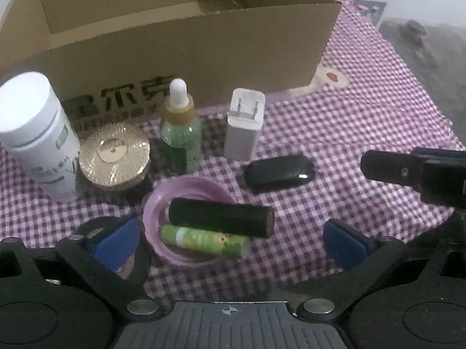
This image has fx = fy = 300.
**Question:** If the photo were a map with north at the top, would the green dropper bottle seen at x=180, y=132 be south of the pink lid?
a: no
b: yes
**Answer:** a

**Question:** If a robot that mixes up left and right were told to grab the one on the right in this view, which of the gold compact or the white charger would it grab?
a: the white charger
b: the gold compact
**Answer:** b

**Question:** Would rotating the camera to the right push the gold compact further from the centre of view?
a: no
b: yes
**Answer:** b

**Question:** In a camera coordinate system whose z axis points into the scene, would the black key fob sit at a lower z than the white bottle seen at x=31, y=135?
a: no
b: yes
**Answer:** a

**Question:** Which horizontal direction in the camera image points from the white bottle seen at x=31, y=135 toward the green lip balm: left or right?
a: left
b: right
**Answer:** b

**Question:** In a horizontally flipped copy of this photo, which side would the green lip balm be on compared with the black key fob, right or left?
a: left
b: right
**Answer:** b

